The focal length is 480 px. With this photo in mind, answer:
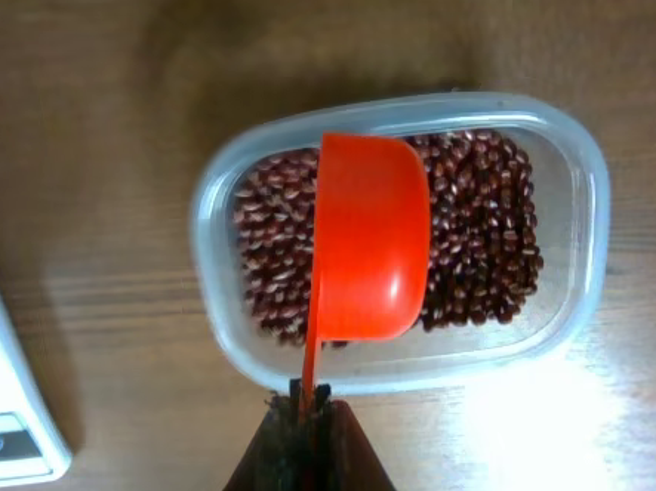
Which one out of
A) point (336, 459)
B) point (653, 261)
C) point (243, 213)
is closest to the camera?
point (336, 459)

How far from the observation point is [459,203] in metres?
0.214

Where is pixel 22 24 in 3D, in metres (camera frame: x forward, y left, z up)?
(0.227, 0.147, 0.107)

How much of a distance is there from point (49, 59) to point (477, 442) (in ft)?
1.084

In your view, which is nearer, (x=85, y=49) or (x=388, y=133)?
(x=388, y=133)

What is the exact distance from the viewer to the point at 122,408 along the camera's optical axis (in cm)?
30.1

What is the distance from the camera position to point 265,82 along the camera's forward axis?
0.776ft

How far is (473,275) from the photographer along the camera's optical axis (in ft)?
0.730

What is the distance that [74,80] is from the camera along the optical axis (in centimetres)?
23.6

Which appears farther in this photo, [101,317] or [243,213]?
[101,317]

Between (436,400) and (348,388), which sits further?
(436,400)

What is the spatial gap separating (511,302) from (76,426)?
27.7 centimetres

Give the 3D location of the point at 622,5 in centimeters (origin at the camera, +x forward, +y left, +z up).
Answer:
(22.6, -13.8, 11.3)

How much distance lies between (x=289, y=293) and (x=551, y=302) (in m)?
0.115

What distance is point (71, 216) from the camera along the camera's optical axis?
0.259 metres

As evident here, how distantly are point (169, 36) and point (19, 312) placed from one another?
18.3cm

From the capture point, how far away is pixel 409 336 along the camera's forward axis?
22.6 cm

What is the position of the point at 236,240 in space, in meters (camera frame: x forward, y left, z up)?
(0.208, 0.040, 0.002)

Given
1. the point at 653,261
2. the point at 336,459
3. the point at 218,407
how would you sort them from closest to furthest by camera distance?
the point at 336,459, the point at 653,261, the point at 218,407

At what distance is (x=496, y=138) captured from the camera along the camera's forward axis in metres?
0.206

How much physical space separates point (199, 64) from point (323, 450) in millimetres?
208

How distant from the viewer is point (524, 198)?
0.217 metres

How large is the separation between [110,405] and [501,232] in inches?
10.05
